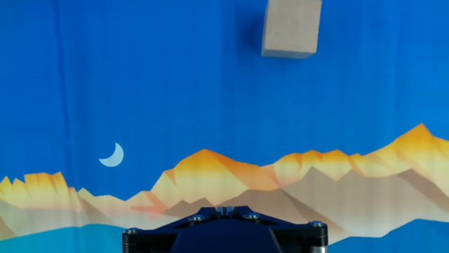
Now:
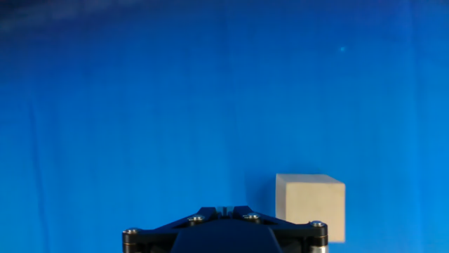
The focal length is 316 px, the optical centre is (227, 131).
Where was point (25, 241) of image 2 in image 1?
[41, 59]
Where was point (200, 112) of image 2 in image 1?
out of view
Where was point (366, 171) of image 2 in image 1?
[348, 13]
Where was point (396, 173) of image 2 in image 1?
[376, 17]
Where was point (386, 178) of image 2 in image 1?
[367, 21]
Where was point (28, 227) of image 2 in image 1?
[44, 46]
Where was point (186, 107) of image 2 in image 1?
out of view
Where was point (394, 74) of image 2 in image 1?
out of view
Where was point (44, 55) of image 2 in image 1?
out of view
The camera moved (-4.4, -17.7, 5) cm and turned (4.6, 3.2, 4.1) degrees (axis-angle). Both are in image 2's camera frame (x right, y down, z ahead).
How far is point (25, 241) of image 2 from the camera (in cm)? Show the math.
Match in image 1: (41, 59)
Lens distortion: small
With the camera's turn undone = (41, 59) rotated by (-4.6, -3.2, -4.1) degrees = (15, 97)
Shift in y = 97 - 241 = -144 px
Pixels from centre = 97 - 131 = -34 px
Depth = (focal length * move down - pixels from centre * move ahead) / shift = (316 * (-17.7) - (-34) * 5) / (-144) = (-5593.2 - (-170)) / (-144) = -5423.2 / (-144) = 37.7 cm
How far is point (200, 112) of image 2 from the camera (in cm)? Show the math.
Match in image 1: out of view, so can't triangulate
Depth: about 38.1 cm
